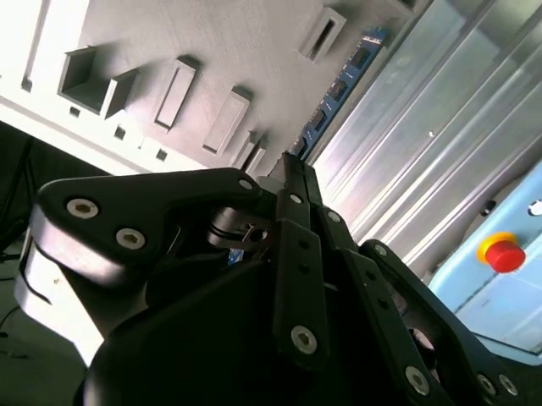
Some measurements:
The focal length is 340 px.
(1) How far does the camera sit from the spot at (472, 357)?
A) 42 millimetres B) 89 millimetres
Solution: B)
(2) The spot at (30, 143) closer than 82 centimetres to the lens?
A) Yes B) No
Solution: B)
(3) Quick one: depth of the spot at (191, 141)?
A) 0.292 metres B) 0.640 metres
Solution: A)
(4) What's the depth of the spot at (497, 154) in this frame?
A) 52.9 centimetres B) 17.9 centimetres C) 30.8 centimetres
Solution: C)
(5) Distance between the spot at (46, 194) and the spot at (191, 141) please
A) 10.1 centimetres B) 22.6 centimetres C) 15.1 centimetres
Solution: B)
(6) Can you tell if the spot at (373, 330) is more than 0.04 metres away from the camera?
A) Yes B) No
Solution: A)
